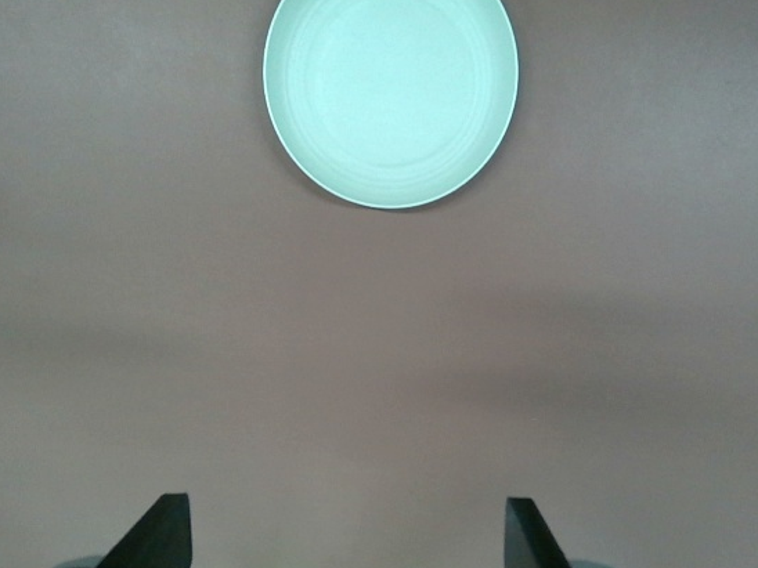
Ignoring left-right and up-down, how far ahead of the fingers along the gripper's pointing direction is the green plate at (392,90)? 14.1 inches
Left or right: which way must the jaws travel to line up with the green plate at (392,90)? right
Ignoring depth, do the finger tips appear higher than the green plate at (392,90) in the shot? no
